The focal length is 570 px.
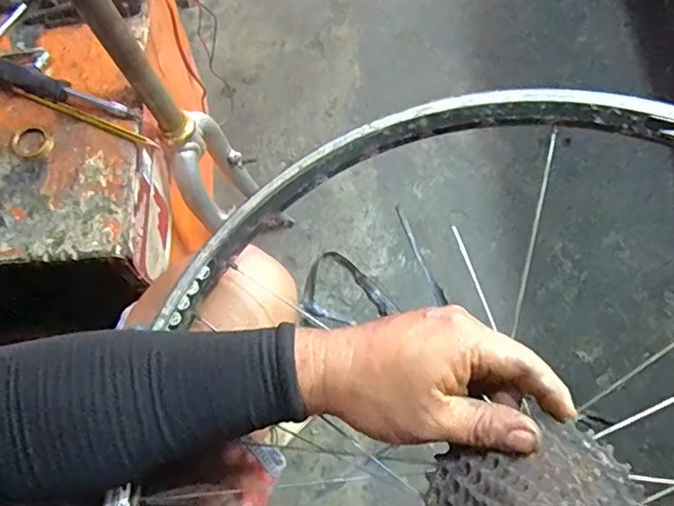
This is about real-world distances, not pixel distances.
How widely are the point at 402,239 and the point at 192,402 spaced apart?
2.398 feet

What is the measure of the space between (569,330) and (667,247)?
252 mm

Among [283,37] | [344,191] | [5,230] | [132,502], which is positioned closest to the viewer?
[132,502]

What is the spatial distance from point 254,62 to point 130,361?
36.66 inches

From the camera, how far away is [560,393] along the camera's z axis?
34.1 cm

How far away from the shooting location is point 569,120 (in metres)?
0.41

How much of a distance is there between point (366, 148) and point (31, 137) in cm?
35.1

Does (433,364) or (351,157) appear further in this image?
(351,157)

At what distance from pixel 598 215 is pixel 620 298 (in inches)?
6.24

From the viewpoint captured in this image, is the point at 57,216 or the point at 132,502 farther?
the point at 57,216

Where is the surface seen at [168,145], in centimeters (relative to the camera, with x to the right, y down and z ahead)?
(-19.4, -12.4, 65.1)

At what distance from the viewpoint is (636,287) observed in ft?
3.38

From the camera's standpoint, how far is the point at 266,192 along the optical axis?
43.7 centimetres

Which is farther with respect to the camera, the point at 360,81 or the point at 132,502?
the point at 360,81

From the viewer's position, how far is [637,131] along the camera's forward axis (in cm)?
40.2

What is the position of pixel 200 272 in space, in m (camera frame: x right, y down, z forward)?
(-0.103, 0.014, 0.432)

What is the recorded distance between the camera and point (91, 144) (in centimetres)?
57.0

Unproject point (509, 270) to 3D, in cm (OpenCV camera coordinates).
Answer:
(30.6, 3.1, 103.2)

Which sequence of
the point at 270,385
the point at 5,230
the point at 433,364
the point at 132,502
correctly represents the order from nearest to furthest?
the point at 433,364
the point at 270,385
the point at 132,502
the point at 5,230

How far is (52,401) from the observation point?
0.35 metres

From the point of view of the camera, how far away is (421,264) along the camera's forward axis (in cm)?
104.4

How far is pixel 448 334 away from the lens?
33.3 centimetres

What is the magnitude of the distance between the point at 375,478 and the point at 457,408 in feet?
2.08
